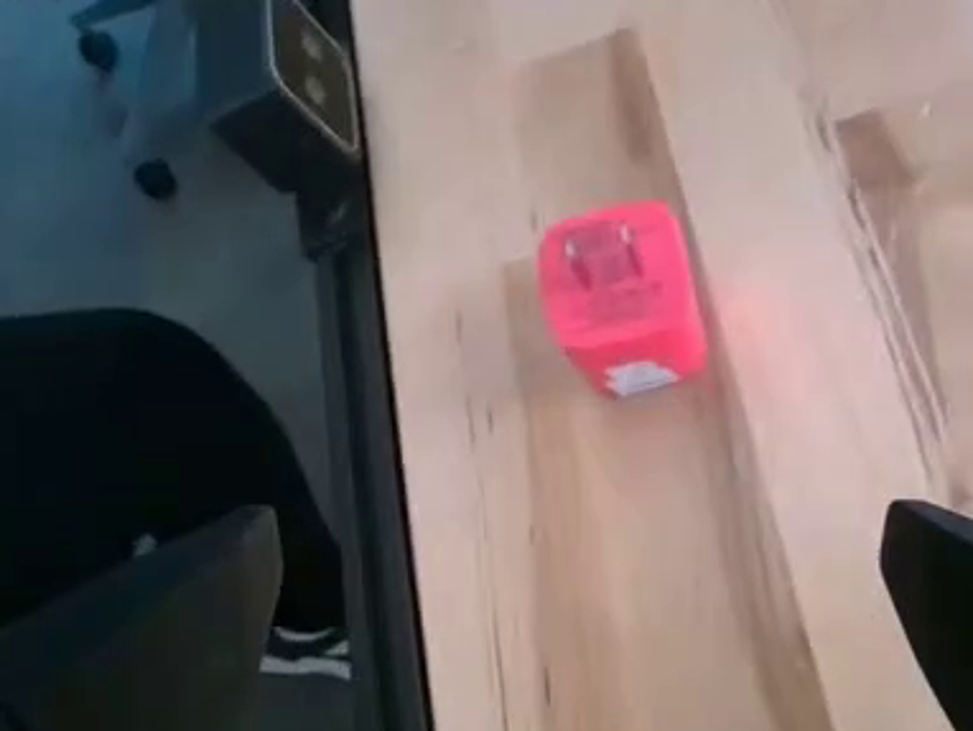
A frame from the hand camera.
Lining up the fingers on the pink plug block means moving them 1.1 cm right and 1.8 cm up.
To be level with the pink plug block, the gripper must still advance 9.5 cm.
